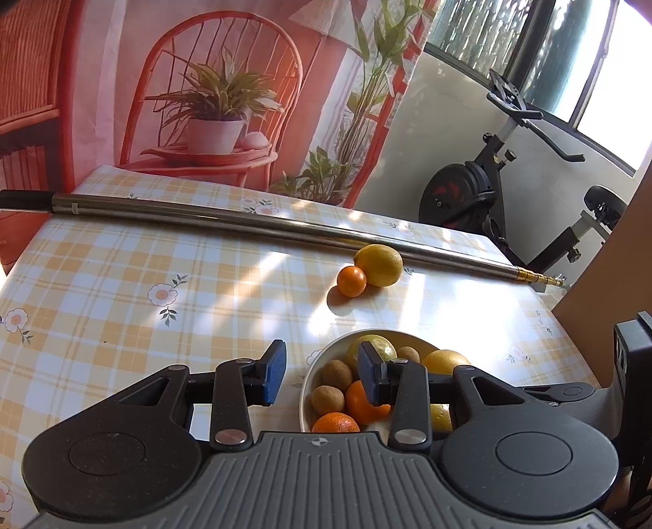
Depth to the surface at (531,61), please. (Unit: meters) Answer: about 1.16 meters
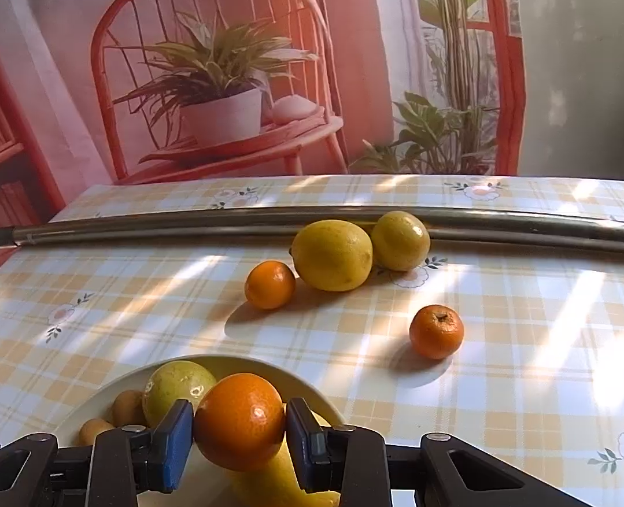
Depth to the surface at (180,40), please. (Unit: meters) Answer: about 0.63 meters
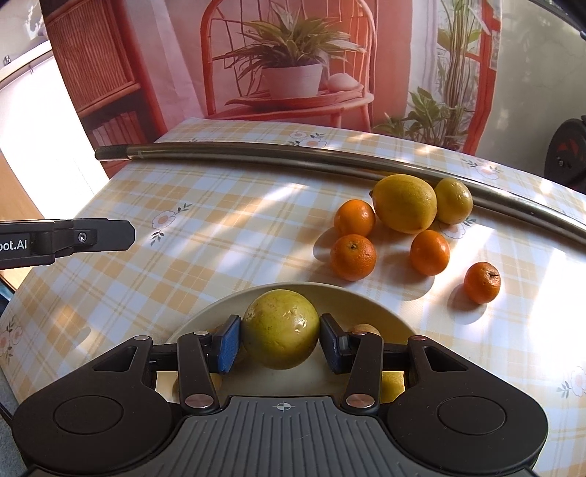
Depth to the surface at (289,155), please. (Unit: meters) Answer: about 0.32 meters
